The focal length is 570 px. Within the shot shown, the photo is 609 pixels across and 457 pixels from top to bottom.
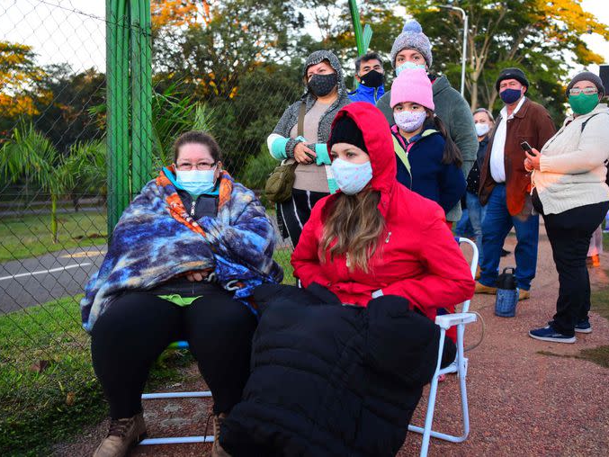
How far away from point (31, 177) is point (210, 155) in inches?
95.8

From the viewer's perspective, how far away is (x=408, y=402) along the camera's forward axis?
2134mm

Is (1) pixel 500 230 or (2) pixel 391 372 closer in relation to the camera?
(2) pixel 391 372

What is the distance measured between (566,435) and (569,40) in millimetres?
26075

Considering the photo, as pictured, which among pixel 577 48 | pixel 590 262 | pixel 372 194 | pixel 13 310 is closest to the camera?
pixel 372 194

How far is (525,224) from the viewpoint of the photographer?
5215mm

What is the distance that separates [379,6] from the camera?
86.6 feet

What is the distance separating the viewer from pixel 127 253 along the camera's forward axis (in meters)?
2.83

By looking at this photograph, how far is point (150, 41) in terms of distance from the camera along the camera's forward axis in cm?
354

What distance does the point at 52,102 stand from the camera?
335 centimetres

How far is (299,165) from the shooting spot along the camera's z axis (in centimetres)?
382

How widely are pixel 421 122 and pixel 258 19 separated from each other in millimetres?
16572

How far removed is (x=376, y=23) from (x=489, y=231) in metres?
22.2

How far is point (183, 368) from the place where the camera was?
3.96m

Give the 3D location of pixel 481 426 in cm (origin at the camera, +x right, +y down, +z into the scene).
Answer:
(96, 107, 306)

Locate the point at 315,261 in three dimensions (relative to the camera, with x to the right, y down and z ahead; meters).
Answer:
(0.05, 0.16, 2.86)

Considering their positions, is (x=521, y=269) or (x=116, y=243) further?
(x=521, y=269)

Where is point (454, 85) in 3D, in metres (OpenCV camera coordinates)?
(7.28, -6.91, 27.48)

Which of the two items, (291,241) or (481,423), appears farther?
(291,241)

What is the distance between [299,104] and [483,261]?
3.02 meters

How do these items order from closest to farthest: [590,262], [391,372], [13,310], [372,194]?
[391,372] < [372,194] < [13,310] < [590,262]

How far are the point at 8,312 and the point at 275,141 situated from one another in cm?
435

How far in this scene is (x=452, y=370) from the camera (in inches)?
108
